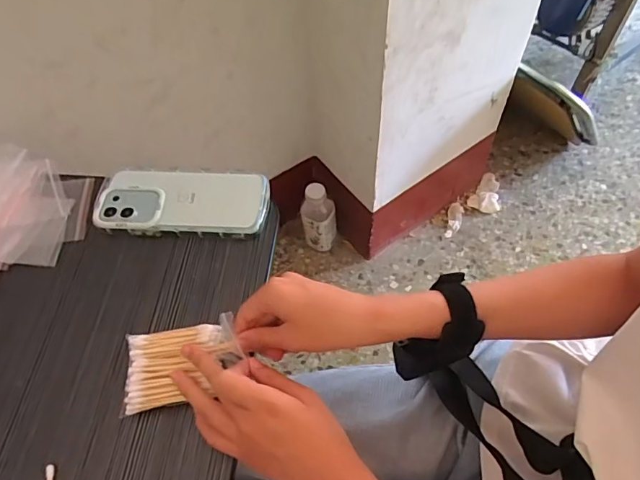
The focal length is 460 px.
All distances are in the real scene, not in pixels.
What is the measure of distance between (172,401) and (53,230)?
0.755 ft

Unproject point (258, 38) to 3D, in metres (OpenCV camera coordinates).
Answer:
(-0.085, -0.289, 0.726)

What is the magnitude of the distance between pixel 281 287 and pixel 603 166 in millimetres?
1093

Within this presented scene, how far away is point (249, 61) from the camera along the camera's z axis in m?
0.744

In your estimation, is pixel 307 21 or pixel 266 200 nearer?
pixel 266 200

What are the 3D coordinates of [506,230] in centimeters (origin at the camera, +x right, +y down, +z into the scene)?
(43.2, -1.7, 104.2)

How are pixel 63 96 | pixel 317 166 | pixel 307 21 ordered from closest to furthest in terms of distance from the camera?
pixel 63 96 → pixel 307 21 → pixel 317 166

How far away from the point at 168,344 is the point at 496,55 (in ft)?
2.334

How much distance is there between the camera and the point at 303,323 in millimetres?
346

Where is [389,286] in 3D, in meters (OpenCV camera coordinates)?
(0.155, 0.104, 0.985)

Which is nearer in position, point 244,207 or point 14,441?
point 14,441

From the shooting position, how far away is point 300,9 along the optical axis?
682mm

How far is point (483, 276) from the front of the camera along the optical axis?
98.0 cm

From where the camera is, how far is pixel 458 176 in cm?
109.1

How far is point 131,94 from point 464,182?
74.4 centimetres

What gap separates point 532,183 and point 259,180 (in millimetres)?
840

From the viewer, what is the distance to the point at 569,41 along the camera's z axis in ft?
3.835

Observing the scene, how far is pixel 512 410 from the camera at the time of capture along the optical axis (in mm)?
391

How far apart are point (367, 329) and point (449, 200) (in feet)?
2.747

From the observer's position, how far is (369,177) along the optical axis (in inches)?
33.33

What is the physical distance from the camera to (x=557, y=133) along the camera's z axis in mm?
1174

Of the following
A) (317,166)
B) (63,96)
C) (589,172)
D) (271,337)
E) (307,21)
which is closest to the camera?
(271,337)
